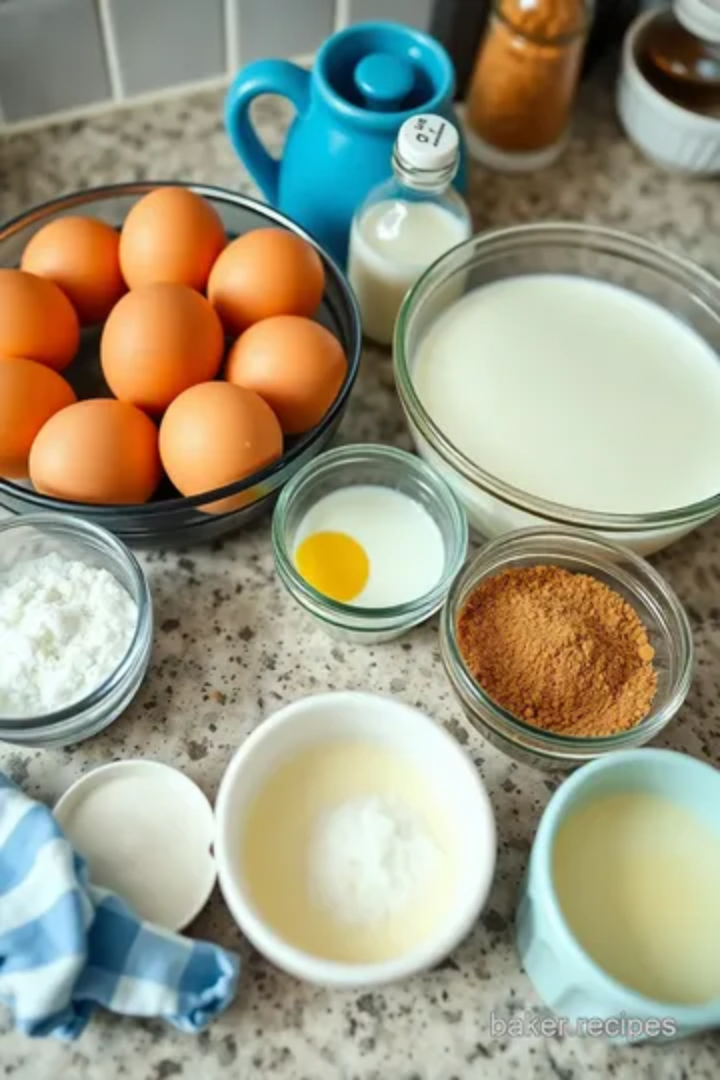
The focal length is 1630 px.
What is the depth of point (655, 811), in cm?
54.7
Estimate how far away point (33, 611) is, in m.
0.580
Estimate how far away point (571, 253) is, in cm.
69.0
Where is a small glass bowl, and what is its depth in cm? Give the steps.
Position in the image: (613, 577)
Opposite edges: (467, 715), (663, 579)
Size in pixels = sqrt((663 - 467)**2 + (715 - 579)**2) = 239 px
Physical size ~ 8.8 cm
Distance = focal length * physical size / size in pixels = 1630 * 8.8 / 239 = 60.0 cm
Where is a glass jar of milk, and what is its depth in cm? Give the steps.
Position in the image: (407, 223)
Opposite edges: (367, 335), (443, 119)
Size in pixels = sqrt((443 - 367)**2 + (335 - 119)**2) = 229 px
Physical size ~ 9.2 cm
Distance = focal length * physical size / size in pixels = 1630 * 9.2 / 229 = 65.5 cm
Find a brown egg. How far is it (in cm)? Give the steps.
Position in the image: (219, 441)
Opposite edges: (179, 491), (257, 395)
Size in pixels = sqrt((257 - 179)**2 + (491 - 395)**2) = 124 px
Physical size ~ 4.4 cm
Distance = focal length * physical size / size in pixels = 1630 * 4.4 / 124 = 57.8 cm
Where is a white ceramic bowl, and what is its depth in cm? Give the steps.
Position in the image: (397, 741)
Opposite edges: (295, 703), (435, 965)
Size in pixels = sqrt((435 - 295)**2 + (965 - 703)**2) = 297 px
Physical size ~ 9.9 cm
Distance = focal length * physical size / size in pixels = 1630 * 9.9 / 297 = 54.3 cm
